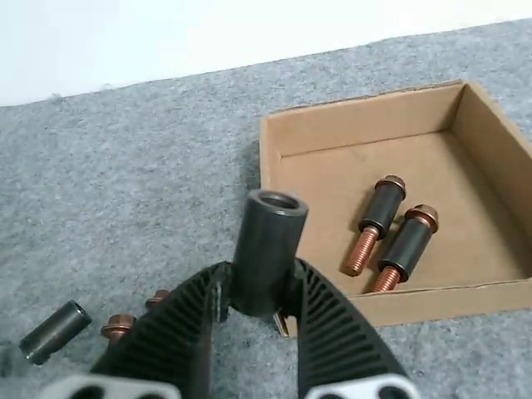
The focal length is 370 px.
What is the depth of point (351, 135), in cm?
29.6
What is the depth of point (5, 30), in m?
0.399
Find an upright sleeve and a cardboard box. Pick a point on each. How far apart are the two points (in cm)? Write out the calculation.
Upright sleeve: pixel (268, 250), depth ~ 11.3 cm
Cardboard box: pixel (366, 116), depth ~ 28.6 cm
Gap across the image ~ 10.6 cm
Depth gap = 28.6 - 11.3 = 17.3 cm
Distance = sqrt(gap across the image**2 + depth gap**2) = sqrt(10.6**2 + 17.3**2) = 20.3 cm
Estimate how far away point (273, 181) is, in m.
0.247
